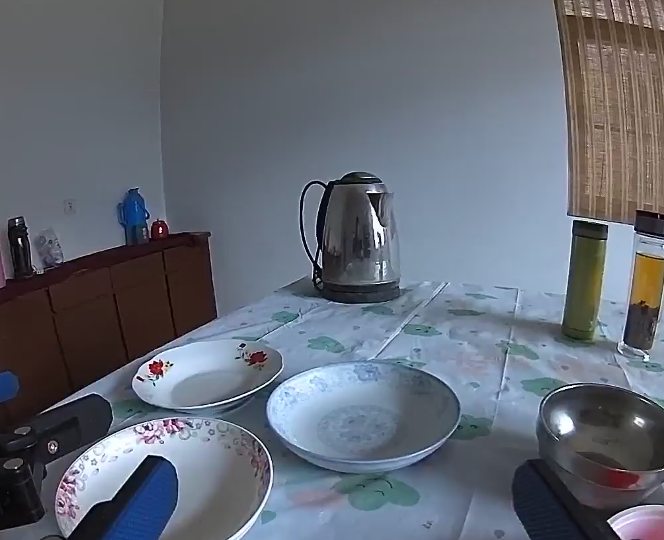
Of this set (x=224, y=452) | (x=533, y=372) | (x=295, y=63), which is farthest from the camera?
(x=295, y=63)

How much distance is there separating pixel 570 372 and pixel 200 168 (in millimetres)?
2507

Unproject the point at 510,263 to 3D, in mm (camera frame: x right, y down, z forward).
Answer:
(864, -54, 1848)

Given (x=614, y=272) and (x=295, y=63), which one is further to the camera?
(x=295, y=63)

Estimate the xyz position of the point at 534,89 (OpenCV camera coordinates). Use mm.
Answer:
(951, -917, 1660)

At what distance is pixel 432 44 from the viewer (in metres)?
1.816

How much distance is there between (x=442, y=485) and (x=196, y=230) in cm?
259.4

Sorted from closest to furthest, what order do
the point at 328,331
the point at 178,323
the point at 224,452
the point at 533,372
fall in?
the point at 224,452
the point at 533,372
the point at 328,331
the point at 178,323

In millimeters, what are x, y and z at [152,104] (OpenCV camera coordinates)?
(-1304, -1273, 2626)

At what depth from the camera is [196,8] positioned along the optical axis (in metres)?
2.364

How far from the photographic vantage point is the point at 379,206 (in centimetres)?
79.3

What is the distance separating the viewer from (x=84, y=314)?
1.849 meters

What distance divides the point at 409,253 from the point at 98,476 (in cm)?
190.6

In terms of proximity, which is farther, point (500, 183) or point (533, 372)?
point (500, 183)

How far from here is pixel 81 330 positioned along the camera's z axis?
72.15 inches

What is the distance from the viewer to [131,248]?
2226 millimetres

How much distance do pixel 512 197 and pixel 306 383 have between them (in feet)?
5.603

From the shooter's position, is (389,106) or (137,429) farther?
(389,106)

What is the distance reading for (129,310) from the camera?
2148mm

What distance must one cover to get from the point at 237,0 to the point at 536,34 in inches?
71.47

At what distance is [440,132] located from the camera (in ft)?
6.205

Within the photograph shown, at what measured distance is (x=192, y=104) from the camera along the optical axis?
2.484 metres

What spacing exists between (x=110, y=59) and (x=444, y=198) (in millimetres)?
2355
